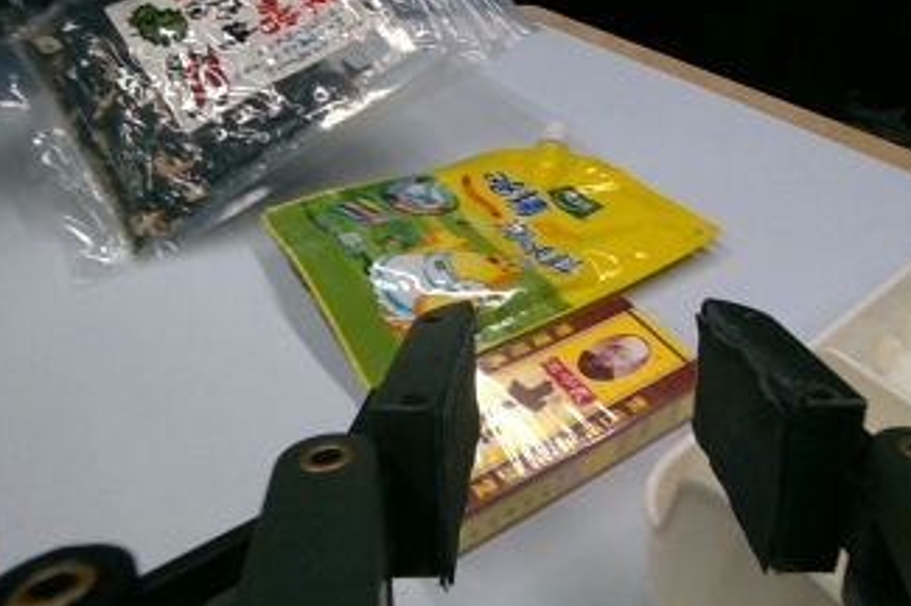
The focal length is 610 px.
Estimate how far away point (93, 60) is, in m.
0.35
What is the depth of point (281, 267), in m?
0.32
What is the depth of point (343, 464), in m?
0.07
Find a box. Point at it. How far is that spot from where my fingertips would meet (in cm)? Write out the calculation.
Where the fingertips would meet: at (582, 341), depth ≈ 11.2 cm
Box: at (587, 382), depth ≈ 23.5 cm
Ahead = object depth − fingertip depth = 23.5 − 11.2 = 12.3 cm
Right of the fingertips ≈ 1.1 cm
Down from the fingertips ≈ 2.3 cm
Straight-line distance = √(ahead² + right² + down²) = √(12.3² + 1.1² + 2.3²) = 12.6 cm
